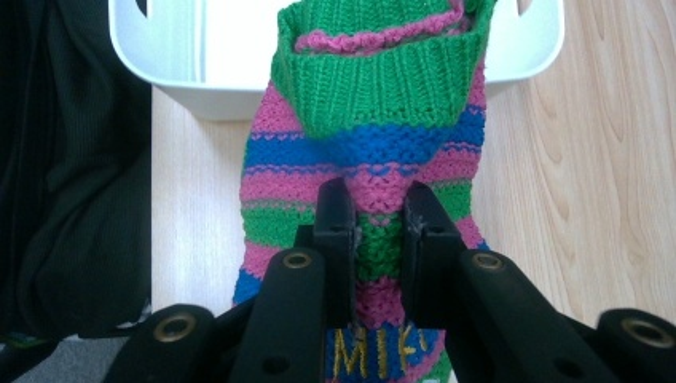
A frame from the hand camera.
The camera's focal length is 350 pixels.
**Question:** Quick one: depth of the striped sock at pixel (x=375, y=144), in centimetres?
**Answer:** Looks like 9.0 centimeters.

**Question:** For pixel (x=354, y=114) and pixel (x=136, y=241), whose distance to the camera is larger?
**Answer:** It would be pixel (x=136, y=241).

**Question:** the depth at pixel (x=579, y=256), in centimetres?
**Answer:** Depth: 30.1 centimeters.

